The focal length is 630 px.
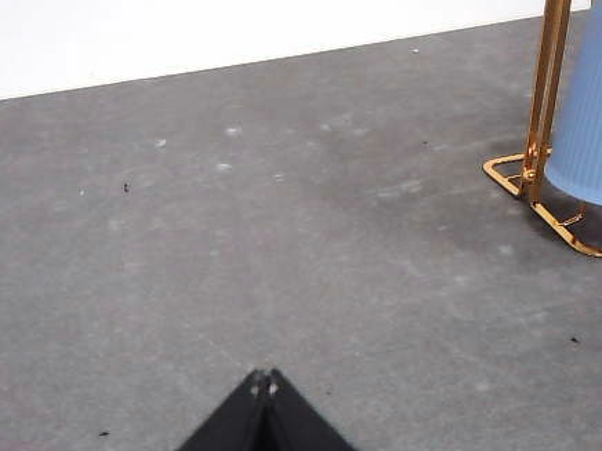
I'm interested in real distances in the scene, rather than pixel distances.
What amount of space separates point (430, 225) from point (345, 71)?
0.32 m

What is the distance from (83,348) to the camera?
0.32m

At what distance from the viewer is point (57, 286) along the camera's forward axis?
0.37 m

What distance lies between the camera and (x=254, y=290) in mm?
353

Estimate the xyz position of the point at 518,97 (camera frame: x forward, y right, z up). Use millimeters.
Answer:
(563, 186, 110)

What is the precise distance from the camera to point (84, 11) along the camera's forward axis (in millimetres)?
660

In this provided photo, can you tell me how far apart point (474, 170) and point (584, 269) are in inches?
5.08

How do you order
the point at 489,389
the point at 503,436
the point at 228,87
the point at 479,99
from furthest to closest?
the point at 228,87 → the point at 479,99 → the point at 489,389 → the point at 503,436

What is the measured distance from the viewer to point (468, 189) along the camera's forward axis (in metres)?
0.43

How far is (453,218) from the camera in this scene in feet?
1.32

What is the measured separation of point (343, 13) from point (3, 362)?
0.55 m

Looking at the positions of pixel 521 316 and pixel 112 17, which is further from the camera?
pixel 112 17

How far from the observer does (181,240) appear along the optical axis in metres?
0.41

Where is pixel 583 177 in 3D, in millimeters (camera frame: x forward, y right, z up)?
(327, 141, 24)

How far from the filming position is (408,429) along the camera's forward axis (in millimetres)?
262

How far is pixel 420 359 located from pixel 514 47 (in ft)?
1.58

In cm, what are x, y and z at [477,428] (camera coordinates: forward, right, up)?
(26.1, 7.3, -8.4)

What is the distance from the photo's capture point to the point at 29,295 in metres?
0.36

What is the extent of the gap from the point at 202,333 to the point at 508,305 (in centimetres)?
15.9

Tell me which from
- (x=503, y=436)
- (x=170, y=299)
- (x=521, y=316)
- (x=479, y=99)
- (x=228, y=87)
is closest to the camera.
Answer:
(x=503, y=436)

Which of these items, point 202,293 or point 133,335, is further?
point 202,293

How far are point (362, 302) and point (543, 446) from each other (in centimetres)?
11.6

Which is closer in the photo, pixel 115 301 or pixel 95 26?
pixel 115 301
